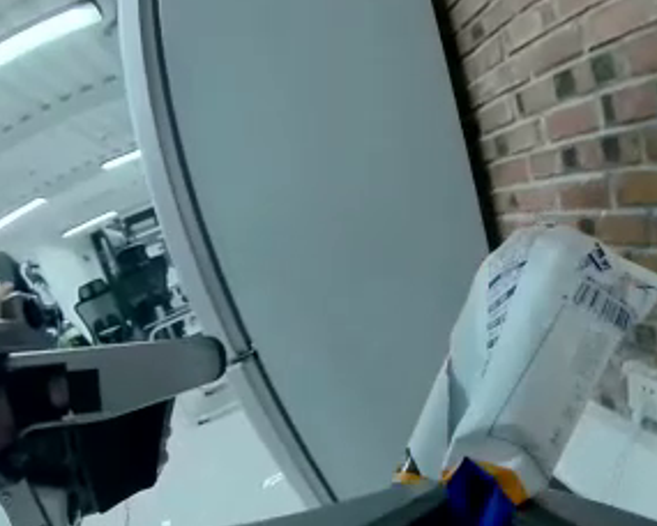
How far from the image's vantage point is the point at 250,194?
588 mm

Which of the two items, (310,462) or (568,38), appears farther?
(310,462)

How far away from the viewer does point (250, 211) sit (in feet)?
1.933

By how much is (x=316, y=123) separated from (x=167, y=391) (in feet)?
1.686

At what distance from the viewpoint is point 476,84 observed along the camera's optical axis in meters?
0.645

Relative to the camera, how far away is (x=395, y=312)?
2.101ft

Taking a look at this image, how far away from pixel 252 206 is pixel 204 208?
74 mm

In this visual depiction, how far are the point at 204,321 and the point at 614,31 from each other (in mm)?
731

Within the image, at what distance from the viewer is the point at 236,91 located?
573mm

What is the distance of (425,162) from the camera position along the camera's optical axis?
63.2 cm

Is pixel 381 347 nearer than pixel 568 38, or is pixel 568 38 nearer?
pixel 568 38

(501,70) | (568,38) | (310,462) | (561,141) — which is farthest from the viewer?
(310,462)

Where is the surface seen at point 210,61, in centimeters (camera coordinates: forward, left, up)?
(56.2, 20.4, 31.6)

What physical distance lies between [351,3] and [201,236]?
18.61 inches

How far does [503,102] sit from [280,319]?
0.563m

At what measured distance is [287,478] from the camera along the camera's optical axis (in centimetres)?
61.9

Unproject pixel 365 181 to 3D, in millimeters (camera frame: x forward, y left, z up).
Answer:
(616, -59, 142)

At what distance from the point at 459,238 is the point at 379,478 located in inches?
20.90

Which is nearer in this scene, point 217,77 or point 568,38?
point 568,38

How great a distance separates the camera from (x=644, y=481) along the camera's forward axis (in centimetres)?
38.1

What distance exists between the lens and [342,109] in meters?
0.602

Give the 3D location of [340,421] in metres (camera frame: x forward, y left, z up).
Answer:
(0.636, -0.008, -0.295)

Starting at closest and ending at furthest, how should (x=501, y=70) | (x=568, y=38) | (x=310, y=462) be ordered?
(x=568, y=38)
(x=501, y=70)
(x=310, y=462)
